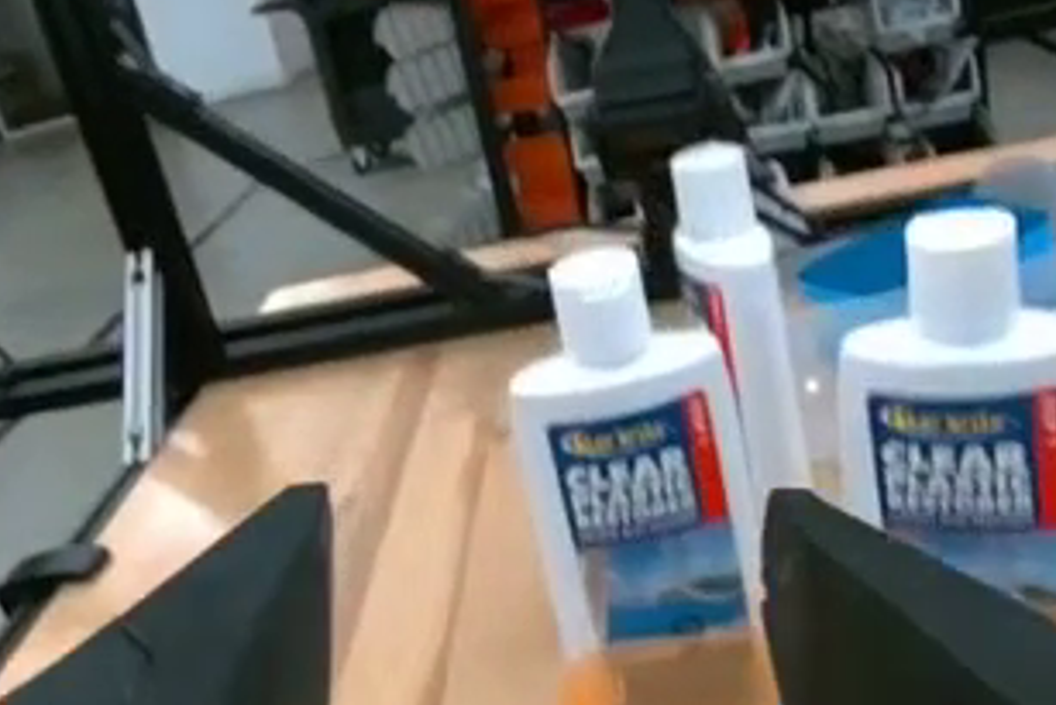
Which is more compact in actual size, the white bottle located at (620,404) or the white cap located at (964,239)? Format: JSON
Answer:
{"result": "white cap"}
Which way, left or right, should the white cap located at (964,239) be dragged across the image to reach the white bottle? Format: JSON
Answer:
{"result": "left"}
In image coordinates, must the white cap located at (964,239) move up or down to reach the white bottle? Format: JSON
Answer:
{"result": "down"}
